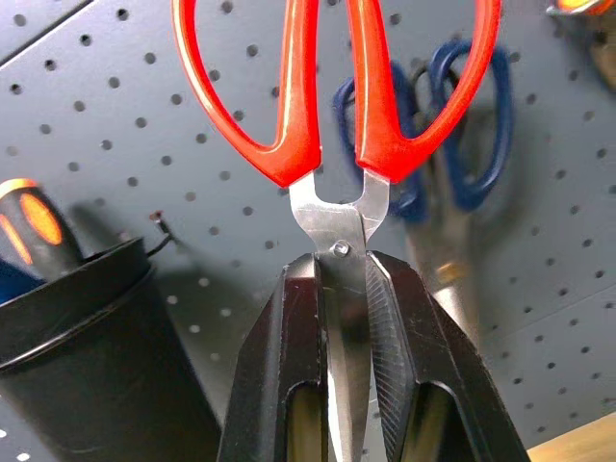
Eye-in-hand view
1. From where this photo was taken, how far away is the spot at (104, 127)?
8.9 inches
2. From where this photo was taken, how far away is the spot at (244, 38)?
8.4 inches
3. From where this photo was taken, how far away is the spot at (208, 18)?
8.3 inches
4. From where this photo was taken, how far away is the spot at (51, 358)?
6.3 inches
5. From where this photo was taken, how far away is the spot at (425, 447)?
2.5 inches
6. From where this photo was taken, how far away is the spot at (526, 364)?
10.9 inches
